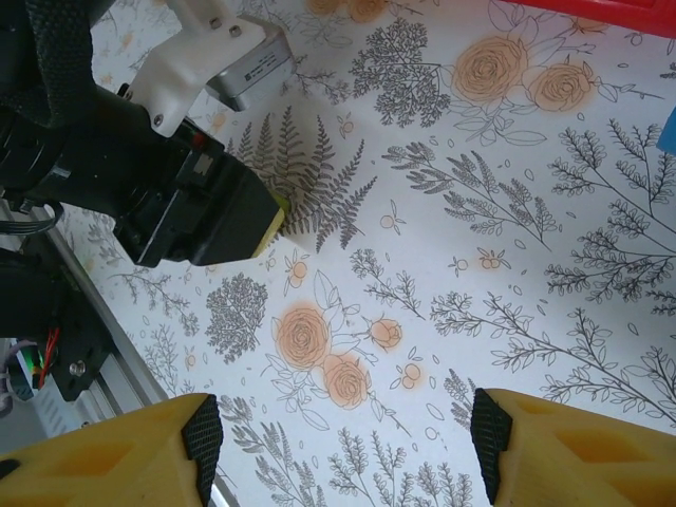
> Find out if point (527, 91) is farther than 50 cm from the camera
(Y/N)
N.
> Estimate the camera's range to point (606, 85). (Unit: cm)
20.3 cm.
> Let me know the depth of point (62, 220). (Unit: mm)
435 mm.
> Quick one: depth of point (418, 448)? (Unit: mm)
217 mm.
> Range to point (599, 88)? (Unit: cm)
20.4 cm.
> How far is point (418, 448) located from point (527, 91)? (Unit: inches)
7.9 in.
